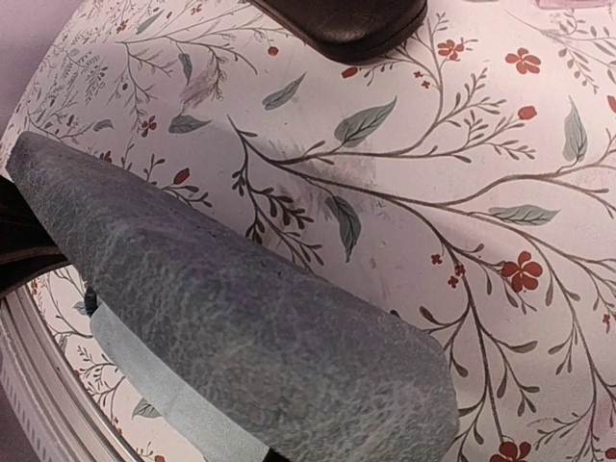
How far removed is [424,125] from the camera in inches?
4.95

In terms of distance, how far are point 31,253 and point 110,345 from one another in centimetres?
7.9

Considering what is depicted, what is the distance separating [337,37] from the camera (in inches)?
4.70

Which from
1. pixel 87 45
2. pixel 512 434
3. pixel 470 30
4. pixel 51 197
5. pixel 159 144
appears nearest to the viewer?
pixel 51 197

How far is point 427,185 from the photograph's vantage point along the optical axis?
0.12 metres

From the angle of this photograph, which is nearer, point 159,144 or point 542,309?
point 542,309

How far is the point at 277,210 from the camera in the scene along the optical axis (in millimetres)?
140

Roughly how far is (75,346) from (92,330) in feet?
0.12

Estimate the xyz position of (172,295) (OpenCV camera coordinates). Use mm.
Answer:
(-22, 11, 48)

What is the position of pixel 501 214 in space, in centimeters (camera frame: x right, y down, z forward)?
(7.2, -0.6, 10.9)

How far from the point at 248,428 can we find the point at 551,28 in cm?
19.7

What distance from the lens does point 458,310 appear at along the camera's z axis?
0.11 m

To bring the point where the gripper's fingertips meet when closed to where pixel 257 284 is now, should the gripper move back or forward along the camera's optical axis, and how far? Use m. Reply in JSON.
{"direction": "back", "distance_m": 0.034}

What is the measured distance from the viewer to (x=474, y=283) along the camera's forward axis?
0.11 m

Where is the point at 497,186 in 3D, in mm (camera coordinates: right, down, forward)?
(72, -16, 111)

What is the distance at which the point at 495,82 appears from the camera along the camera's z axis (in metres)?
0.12

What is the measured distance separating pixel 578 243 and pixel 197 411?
17.3 centimetres

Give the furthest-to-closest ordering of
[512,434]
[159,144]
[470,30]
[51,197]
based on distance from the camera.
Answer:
[159,144]
[470,30]
[512,434]
[51,197]

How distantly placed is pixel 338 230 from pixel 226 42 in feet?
0.46

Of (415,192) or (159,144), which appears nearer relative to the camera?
(415,192)

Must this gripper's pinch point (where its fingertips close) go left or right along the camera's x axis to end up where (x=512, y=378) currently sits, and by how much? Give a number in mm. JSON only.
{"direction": "right", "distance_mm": 72}

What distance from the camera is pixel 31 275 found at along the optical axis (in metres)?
0.11

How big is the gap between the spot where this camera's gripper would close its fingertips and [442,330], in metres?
0.05

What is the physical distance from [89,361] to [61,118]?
8.99 inches

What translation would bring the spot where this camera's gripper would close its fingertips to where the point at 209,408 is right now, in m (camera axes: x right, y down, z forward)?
(-0.045, 0.027, 0.032)

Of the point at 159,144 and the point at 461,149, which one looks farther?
the point at 159,144

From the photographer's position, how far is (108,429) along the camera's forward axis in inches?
5.92
